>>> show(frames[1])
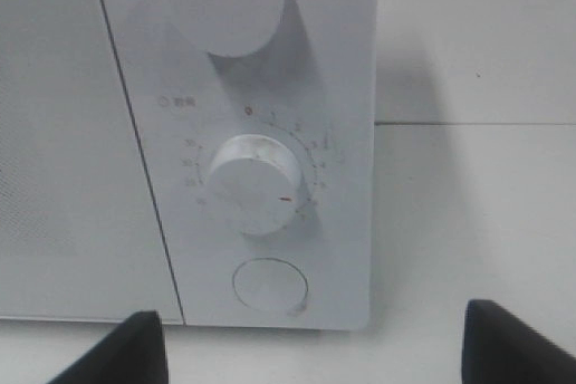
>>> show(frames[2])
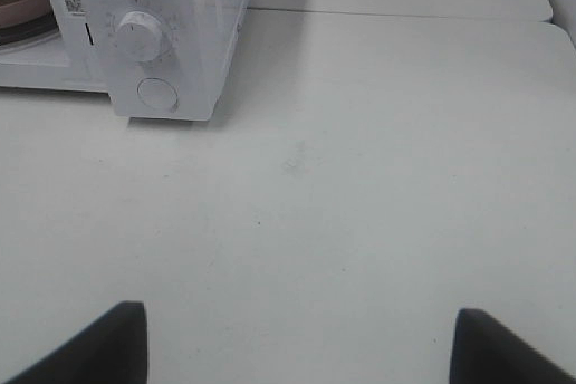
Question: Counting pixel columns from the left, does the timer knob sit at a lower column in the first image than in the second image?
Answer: no

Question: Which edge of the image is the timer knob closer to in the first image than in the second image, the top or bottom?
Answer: bottom

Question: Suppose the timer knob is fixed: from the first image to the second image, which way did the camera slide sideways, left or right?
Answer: right

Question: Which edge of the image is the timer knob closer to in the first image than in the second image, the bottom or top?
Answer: bottom

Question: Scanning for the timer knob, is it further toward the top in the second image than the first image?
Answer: yes

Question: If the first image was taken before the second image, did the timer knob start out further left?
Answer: no

